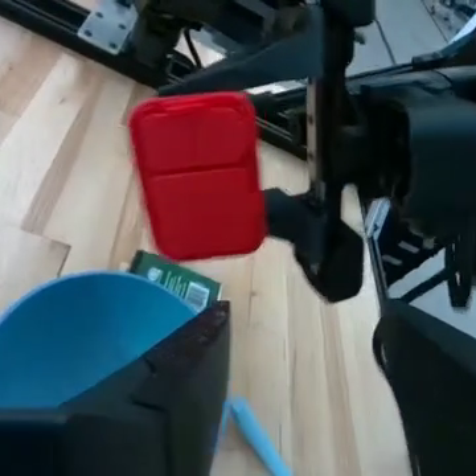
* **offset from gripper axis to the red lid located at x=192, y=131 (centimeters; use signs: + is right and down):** (-3.8, -4.0)
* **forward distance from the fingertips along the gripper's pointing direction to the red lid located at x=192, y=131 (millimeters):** 63
